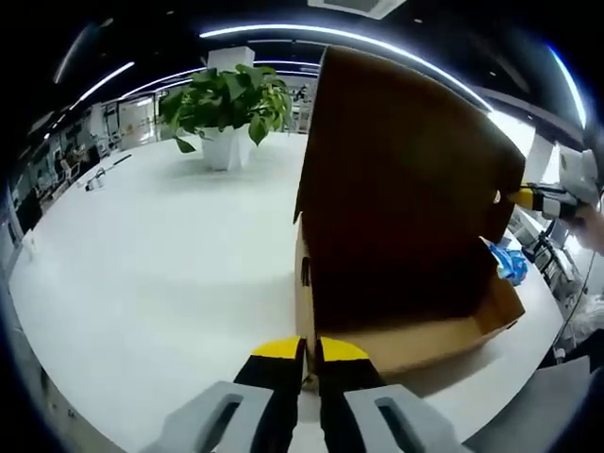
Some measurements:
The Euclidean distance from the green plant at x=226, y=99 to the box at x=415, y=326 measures 51.9 centimeters.
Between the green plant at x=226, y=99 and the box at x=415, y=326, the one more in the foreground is the box.
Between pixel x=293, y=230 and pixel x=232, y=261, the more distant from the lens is pixel x=293, y=230.
